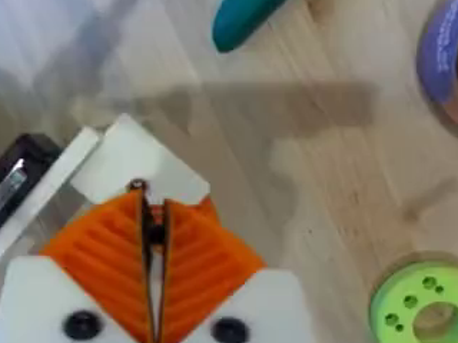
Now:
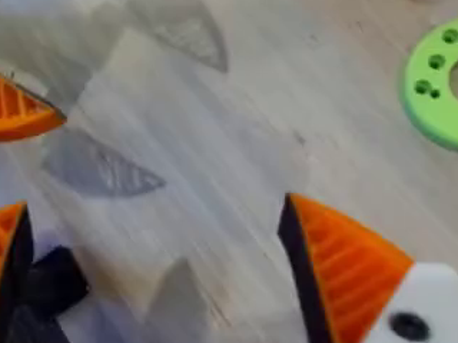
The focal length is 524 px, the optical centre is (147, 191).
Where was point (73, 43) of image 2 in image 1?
hidden
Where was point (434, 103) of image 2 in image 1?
[396, 335]
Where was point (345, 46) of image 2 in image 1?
[336, 249]
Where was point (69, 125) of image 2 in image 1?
hidden
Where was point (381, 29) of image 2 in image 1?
[372, 242]
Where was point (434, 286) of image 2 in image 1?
on the gripper
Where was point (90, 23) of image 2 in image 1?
hidden
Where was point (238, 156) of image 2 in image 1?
hidden
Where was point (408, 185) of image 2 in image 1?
out of view
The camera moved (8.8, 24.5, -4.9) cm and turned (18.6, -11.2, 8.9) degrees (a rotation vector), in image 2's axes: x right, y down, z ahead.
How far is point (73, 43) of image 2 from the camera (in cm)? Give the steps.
Match in image 1: hidden, so can't triangulate
Estimated depth ≈ 45.2 cm
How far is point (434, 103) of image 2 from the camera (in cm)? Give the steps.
Match in image 1: (396, 335)
Lens distortion: small
With the camera's turn undone = (396, 335) rotated by (-18.6, 11.2, -8.9) degrees = (636, 516)
Parallax in y = 516 − 103 = 413 px
Pixels from centre = 516 − 191 = 325 px
Depth = (focal length × move down − pixels from centre × move ahead) / parallax = (524 × 24.5 − 325 × (-4.9)) / 413 = (12838 − (-1592.5)) / 413 = 14430.5 / 413 = 34.9 cm
